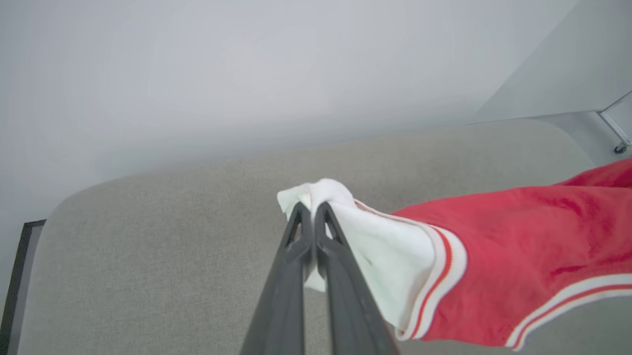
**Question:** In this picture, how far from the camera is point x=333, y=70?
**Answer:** 40.5 centimeters.

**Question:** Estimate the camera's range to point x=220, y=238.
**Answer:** 36.1 centimeters.

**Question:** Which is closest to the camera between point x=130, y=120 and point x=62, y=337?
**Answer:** Point x=62, y=337.

